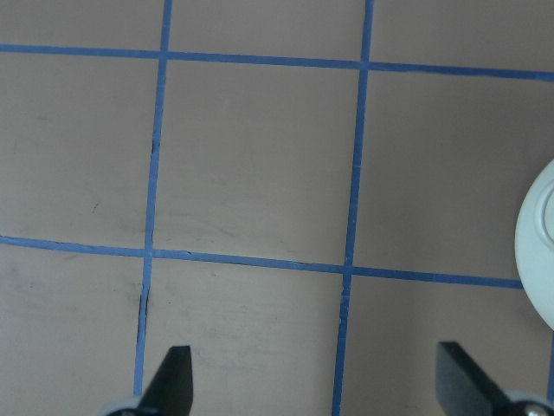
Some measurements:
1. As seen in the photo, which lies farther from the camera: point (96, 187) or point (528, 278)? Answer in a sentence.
It's point (96, 187).
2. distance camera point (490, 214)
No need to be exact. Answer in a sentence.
I'd say 45cm.
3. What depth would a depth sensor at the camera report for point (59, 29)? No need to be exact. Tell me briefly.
49cm or so.
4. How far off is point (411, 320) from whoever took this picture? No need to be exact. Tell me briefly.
Roughly 46cm from the viewpoint.
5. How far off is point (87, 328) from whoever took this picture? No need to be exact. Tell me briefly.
Roughly 49cm.
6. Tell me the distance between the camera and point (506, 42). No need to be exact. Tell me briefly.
About 45cm.
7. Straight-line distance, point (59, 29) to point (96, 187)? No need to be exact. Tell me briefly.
Looks like 20cm.
